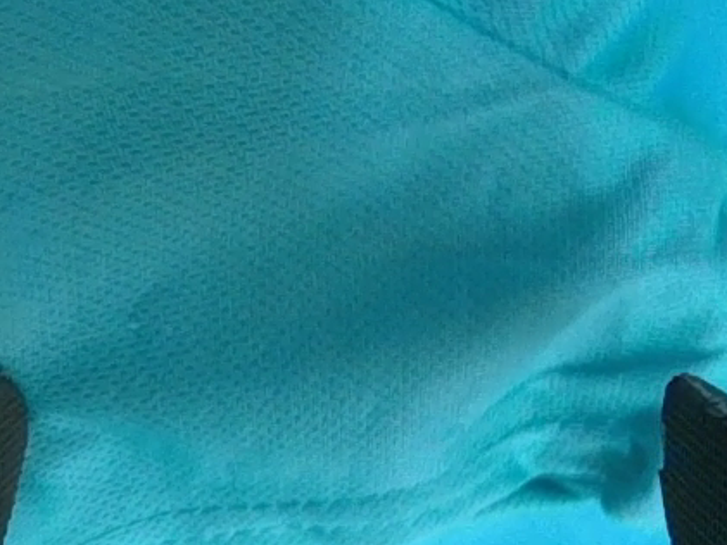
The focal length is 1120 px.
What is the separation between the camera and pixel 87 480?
0.499ft

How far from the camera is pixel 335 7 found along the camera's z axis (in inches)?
5.67

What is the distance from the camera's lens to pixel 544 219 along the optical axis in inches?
7.15

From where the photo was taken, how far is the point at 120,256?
14.3cm

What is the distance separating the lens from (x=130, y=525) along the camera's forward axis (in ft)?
0.524

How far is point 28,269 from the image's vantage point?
0.448 ft

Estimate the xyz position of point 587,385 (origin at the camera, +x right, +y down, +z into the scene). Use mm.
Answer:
(41, 21, 208)

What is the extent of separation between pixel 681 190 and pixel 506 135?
1.74 inches

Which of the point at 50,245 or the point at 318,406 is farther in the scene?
the point at 318,406

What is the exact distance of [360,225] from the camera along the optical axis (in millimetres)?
162

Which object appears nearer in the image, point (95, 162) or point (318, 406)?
point (95, 162)

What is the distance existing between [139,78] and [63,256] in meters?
0.024

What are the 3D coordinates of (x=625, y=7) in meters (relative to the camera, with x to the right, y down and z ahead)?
(0.041, -0.042, 0.176)

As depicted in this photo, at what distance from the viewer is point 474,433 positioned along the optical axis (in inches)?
7.64

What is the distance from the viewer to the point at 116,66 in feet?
0.434

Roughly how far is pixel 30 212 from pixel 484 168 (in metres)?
0.069

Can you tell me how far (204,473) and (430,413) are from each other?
1.53 inches

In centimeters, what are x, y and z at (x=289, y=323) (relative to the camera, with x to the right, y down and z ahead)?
(-1.1, 0.7, 16.1)

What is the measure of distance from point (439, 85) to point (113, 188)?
0.049 metres
